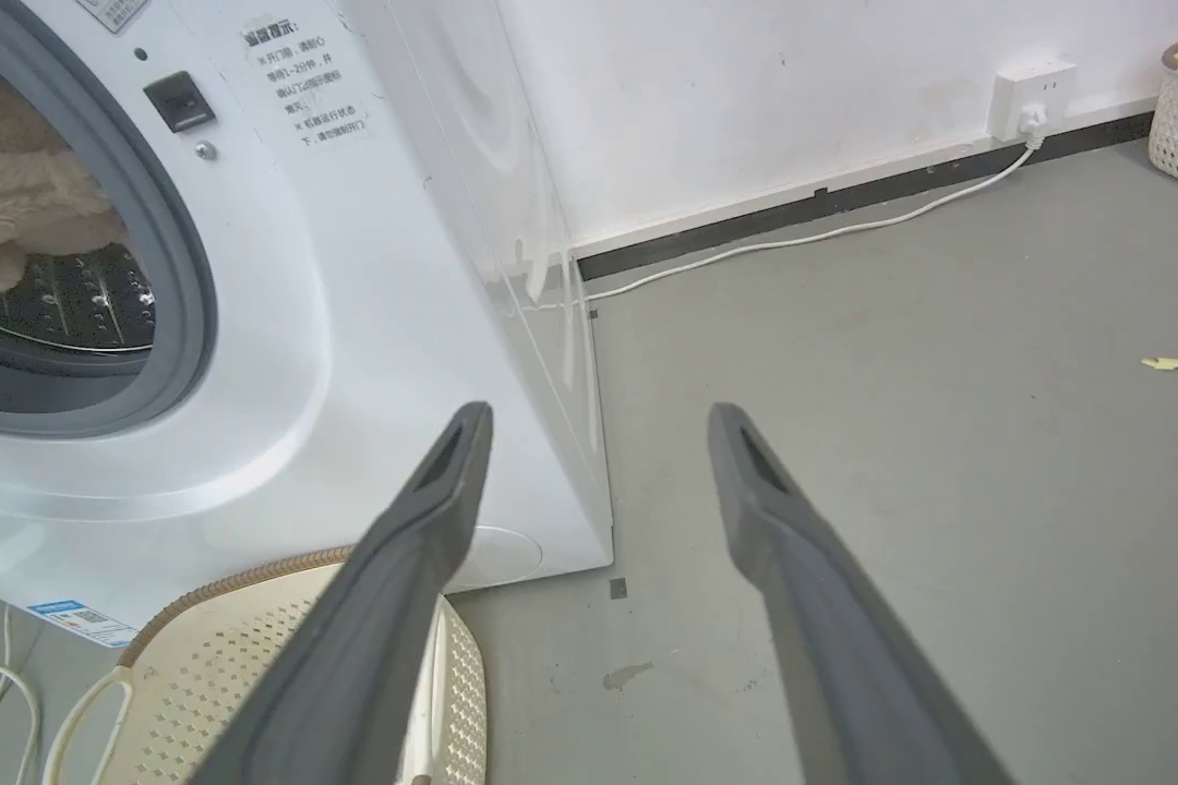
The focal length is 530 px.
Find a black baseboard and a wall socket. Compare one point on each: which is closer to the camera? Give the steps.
Black baseboard: at (829, 203), depth ≈ 81.9 cm
Wall socket: at (1037, 85), depth ≈ 71.0 cm
Compare the depths: 71.0 < 81.9
Answer: wall socket
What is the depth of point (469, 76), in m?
0.381
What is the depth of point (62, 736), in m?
0.374
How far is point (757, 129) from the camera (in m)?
0.751
